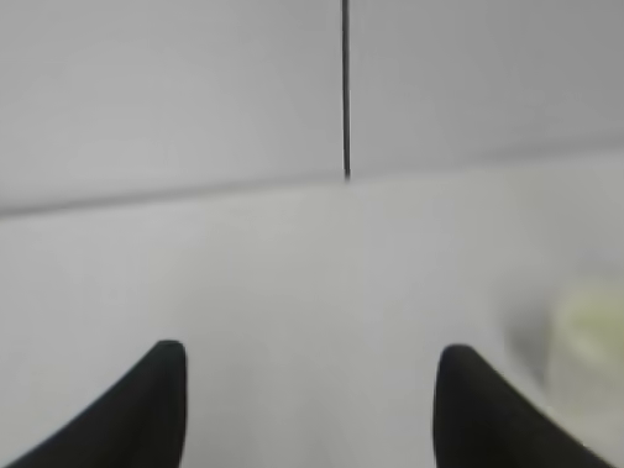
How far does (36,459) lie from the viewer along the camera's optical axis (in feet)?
0.257

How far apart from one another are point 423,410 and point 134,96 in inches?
14.45

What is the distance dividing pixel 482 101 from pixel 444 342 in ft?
0.772

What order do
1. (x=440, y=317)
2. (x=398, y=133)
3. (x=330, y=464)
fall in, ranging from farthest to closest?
(x=398, y=133)
(x=440, y=317)
(x=330, y=464)

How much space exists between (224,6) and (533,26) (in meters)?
0.263

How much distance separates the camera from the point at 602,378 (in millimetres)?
369

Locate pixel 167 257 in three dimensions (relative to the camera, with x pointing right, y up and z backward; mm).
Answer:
(-138, -22, -583)

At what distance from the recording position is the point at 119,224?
62.6 centimetres

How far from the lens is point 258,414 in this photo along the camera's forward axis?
17.75 inches

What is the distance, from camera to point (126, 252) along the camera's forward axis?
0.594 metres

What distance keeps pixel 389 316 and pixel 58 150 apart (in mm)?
356

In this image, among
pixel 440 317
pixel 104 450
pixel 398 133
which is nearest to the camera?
pixel 104 450

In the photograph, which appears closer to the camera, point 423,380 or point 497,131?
point 423,380

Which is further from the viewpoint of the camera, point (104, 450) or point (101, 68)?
point (101, 68)

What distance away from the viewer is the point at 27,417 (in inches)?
18.45

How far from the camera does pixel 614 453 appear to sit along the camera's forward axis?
0.407 m

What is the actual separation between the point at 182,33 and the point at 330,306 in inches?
10.43

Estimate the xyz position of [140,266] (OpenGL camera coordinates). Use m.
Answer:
(-0.163, -0.030, -0.578)

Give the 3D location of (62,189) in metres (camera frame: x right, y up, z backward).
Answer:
(-0.257, 0.046, -0.625)

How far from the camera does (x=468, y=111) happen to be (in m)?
0.579

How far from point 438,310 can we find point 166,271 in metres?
0.251

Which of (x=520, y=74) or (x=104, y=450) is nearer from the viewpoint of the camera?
(x=104, y=450)

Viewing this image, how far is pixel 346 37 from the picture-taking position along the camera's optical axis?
0.517m
